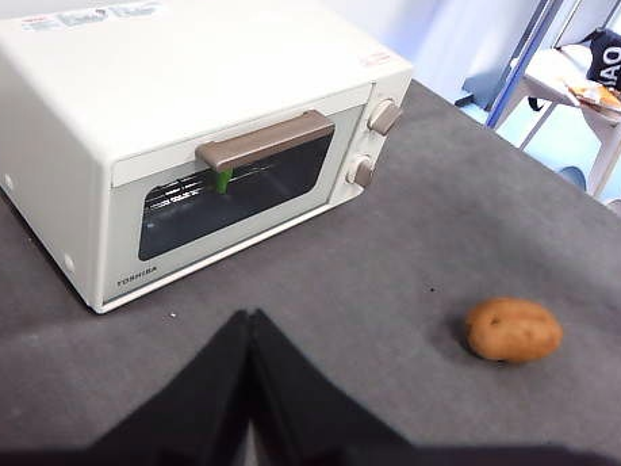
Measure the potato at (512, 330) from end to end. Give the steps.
True size ≈ 9.1 cm
Endpoints: (466, 330), (562, 330)
Size in pixels = 562 - 466 = 96 px
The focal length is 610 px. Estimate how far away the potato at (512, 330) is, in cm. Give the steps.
Depth = focal length × true size / size in pixels = 610 × 9.1 / 96 = 57.8 cm
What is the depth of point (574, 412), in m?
0.598
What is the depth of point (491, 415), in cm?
57.7
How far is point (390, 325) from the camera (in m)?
0.634
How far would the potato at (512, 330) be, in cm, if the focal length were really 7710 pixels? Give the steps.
Depth = focal length × true size / size in pixels = 7710 × 9.1 / 96 = 730.8 cm
